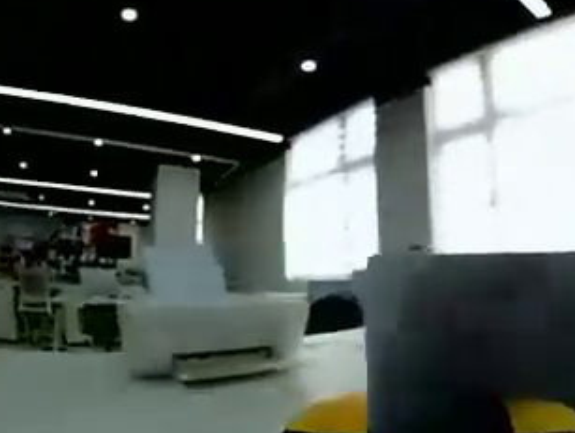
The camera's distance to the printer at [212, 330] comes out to 0.81 metres.
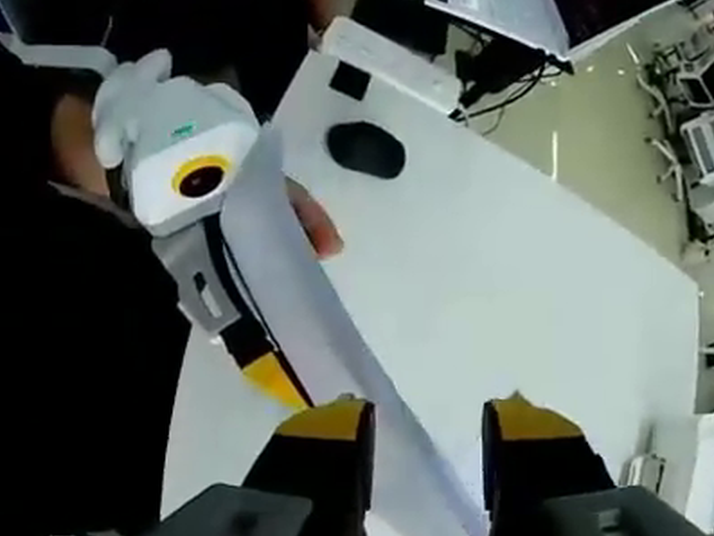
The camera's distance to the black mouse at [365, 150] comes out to 0.45 metres.
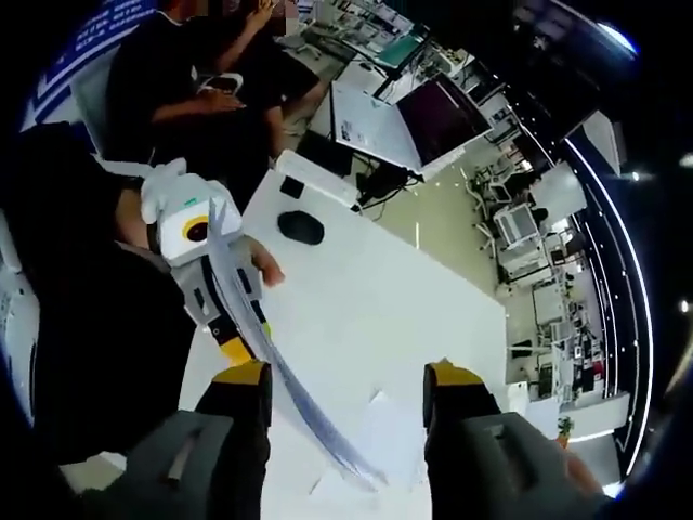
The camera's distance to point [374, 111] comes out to 0.58 metres.
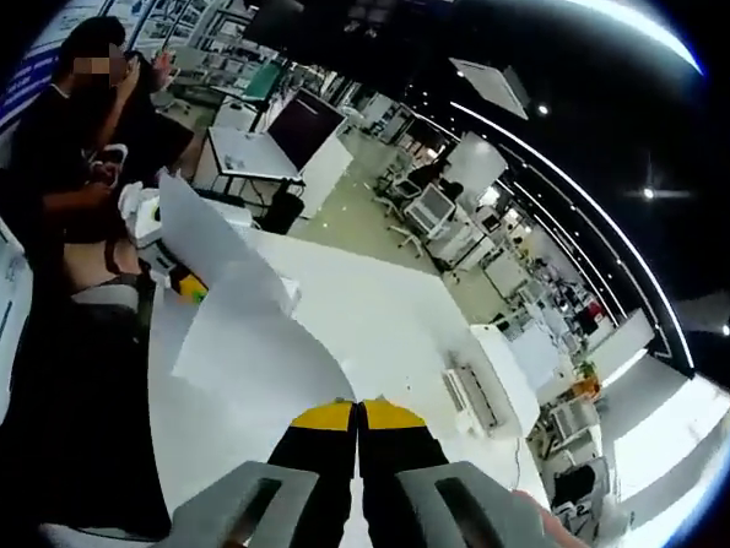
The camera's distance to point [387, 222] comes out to 3.75 metres.
